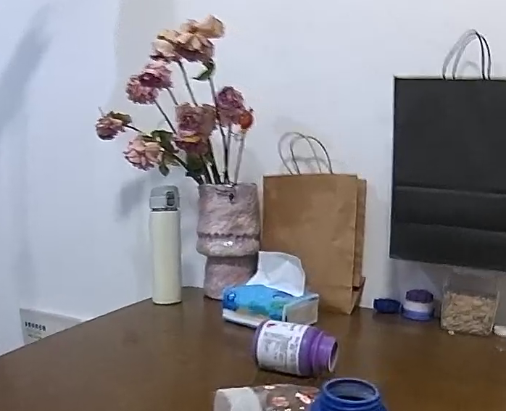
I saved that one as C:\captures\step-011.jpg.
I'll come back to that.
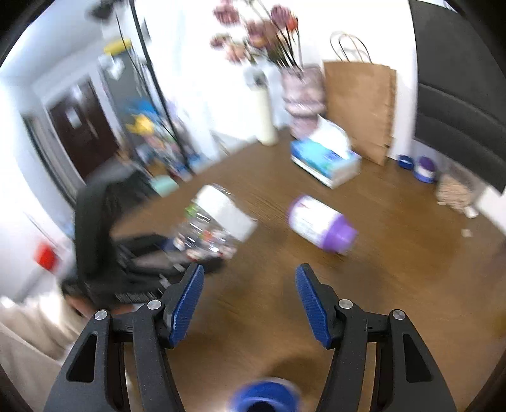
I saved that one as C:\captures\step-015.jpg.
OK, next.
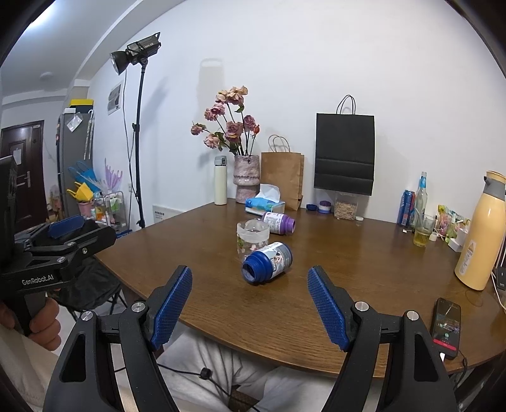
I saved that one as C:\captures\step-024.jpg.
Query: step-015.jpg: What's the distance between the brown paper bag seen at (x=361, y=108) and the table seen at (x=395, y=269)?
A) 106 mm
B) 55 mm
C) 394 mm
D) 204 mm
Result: C) 394 mm
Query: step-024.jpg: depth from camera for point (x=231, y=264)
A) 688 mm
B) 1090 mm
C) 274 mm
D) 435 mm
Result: D) 435 mm
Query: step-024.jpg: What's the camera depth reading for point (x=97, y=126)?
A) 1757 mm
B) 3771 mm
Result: A) 1757 mm
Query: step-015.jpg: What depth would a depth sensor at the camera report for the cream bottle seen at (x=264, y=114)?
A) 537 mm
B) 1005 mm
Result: A) 537 mm
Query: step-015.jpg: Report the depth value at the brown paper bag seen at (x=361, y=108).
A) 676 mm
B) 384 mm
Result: B) 384 mm
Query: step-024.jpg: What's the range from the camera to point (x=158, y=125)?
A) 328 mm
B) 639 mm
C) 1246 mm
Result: C) 1246 mm
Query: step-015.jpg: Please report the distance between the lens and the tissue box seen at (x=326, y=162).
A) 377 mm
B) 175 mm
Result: A) 377 mm
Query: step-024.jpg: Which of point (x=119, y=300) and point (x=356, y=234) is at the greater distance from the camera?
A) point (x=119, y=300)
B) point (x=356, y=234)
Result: A) point (x=119, y=300)
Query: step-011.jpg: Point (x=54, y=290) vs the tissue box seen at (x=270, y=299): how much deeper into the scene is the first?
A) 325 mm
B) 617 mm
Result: B) 617 mm
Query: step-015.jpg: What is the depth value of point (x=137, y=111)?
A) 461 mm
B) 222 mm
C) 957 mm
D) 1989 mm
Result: D) 1989 mm
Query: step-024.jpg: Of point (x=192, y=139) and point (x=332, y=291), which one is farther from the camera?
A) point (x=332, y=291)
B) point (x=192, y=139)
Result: B) point (x=192, y=139)
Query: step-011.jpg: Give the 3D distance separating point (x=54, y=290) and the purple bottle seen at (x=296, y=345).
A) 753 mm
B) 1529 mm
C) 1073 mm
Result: C) 1073 mm
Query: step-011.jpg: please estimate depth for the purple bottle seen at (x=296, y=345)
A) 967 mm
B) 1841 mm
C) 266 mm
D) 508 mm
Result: D) 508 mm
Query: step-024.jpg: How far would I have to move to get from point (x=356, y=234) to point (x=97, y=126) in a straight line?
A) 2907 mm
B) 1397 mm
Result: A) 2907 mm
